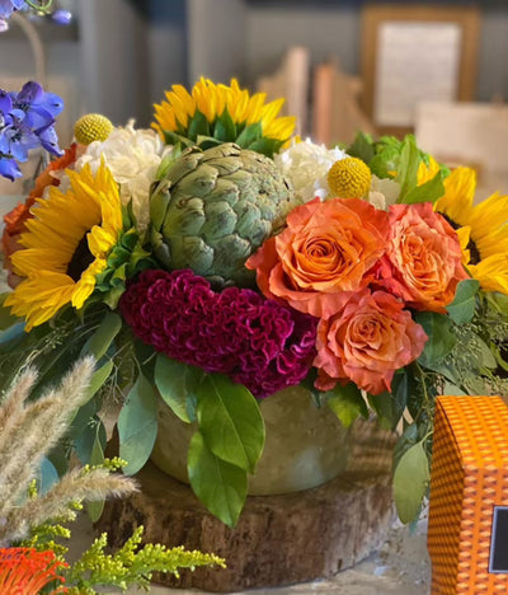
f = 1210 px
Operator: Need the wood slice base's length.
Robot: 211 mm.
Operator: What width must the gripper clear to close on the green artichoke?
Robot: 98 mm.
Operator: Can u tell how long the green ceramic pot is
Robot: 143 mm.
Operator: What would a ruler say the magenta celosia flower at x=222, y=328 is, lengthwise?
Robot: 133 mm.
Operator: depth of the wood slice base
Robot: 876 mm.
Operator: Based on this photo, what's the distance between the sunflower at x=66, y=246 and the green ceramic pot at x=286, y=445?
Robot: 215 mm.
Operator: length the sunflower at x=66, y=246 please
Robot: 125 mm.
